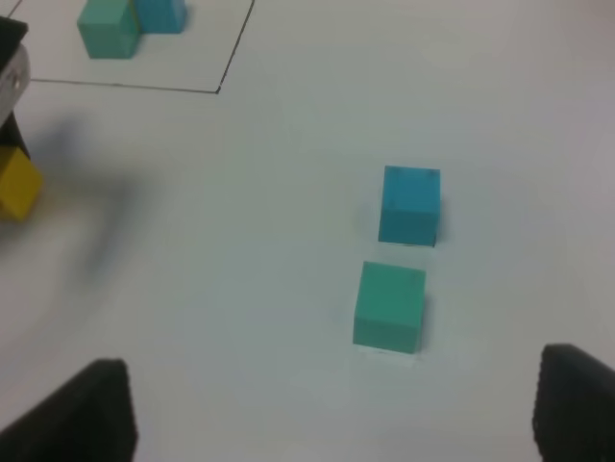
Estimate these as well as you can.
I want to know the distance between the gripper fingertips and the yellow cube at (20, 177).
~39.3 cm
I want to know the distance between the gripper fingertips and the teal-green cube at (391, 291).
~25.0 cm
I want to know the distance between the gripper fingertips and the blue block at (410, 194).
~30.2 cm
